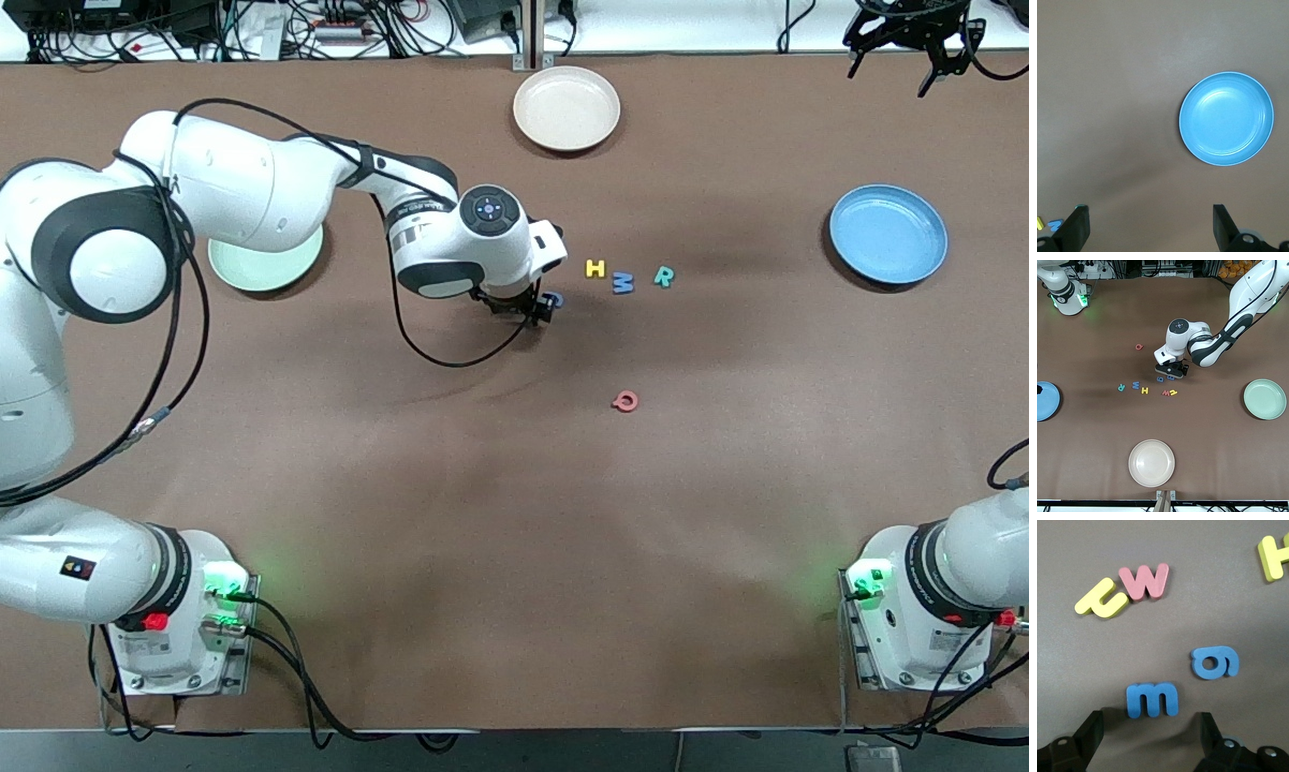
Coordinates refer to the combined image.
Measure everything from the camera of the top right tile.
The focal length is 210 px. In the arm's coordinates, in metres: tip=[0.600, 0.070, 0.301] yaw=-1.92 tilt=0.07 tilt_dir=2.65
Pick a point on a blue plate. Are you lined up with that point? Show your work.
Blue plate: pixel (1226, 118)
Spot straight below the gripper: (1160, 132)
Offset right in the image ≈ 0.143 m
Offset up in the image ≈ 0.031 m
Image right, in the arm's axes = (cos(yaw), sin(yaw)) = (cos(-1.92), sin(-1.92)) = (-0.342, -0.940)
Image up, in the arm's axes = (-sin(yaw), cos(yaw)) = (0.940, -0.342)
Move = offset right × image right + offset up × image up = 0.143 × (-0.342, -0.940) + 0.031 × (0.940, -0.342) = (-0.020, -0.145) m
Target = tip + move = (0.600, 0.070) + (-0.020, -0.145) = (0.580, -0.075) m
Length of the move = √((-0.020)² + (-0.145)²) = 0.146 m
Lined up (within 0.02 m)? 0.146 ≥ 0.02, so no
